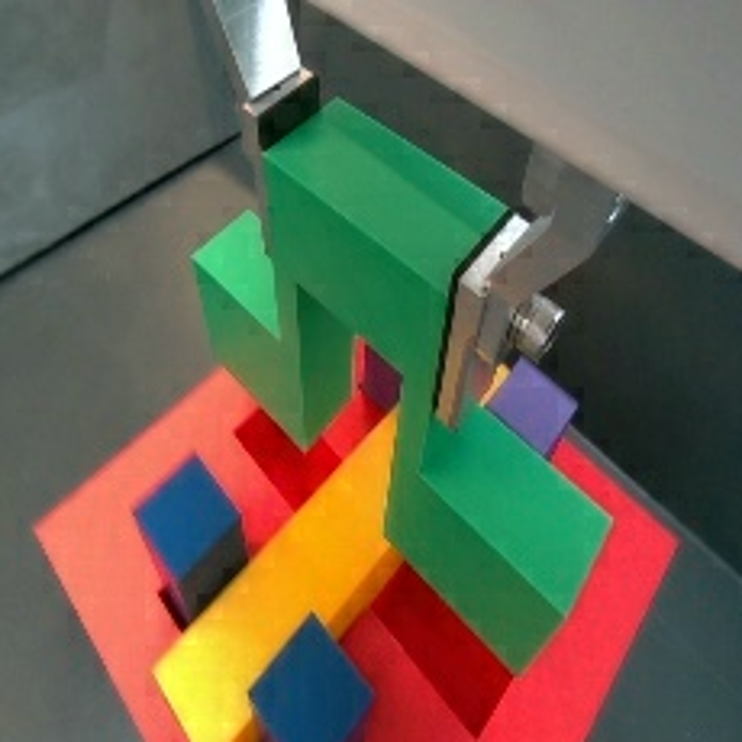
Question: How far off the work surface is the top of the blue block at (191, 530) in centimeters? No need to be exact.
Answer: roughly 11cm

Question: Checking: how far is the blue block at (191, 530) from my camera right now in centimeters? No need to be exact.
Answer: roughly 19cm

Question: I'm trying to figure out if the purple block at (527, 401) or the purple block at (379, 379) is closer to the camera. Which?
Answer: the purple block at (527, 401)

